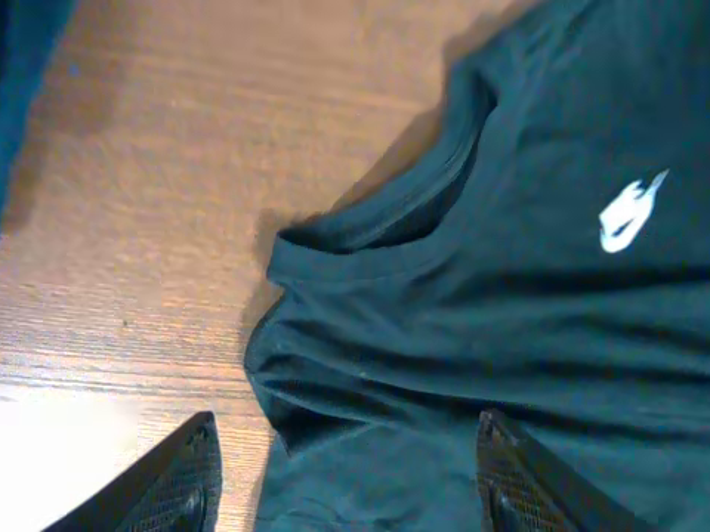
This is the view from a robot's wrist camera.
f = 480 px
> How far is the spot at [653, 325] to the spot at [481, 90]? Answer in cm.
17.5
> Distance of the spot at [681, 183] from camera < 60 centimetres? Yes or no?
Yes.
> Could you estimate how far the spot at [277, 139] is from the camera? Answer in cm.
26.4
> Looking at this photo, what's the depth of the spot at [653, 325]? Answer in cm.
29.0
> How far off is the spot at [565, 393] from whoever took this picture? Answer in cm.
29.0
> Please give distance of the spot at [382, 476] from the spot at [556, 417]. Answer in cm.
11.2
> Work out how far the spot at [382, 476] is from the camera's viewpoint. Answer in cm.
28.9
